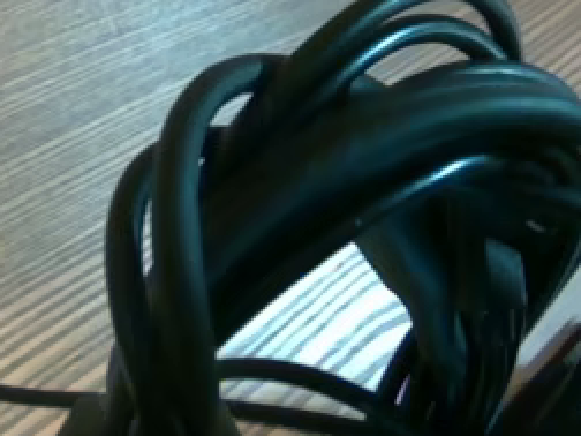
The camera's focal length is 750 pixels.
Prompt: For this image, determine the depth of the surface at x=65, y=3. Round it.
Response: Roughly 25cm

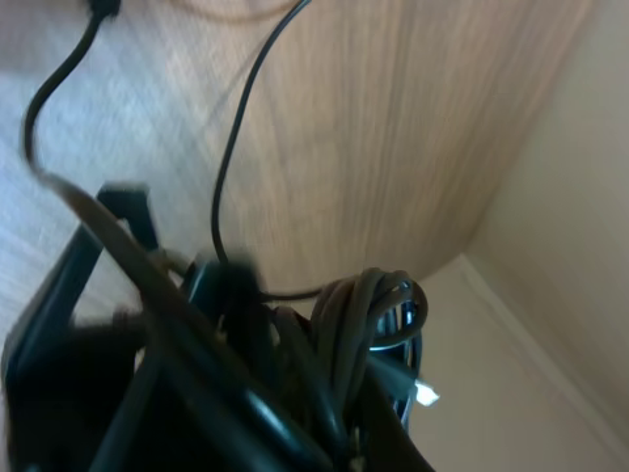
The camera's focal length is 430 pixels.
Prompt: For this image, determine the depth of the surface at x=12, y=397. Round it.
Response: Roughly 15cm

